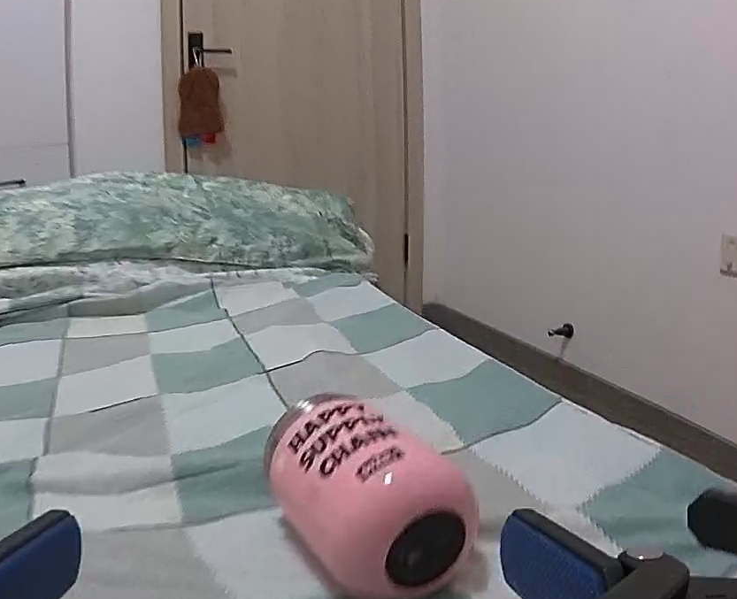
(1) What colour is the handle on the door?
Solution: Black.
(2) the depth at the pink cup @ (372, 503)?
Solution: Seen from the camera, the pink cup @ (372, 503) lies at a depth of 0.29 m.
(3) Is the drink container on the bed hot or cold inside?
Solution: I can't tell its temperature from a photo.
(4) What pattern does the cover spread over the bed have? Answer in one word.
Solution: Checkered
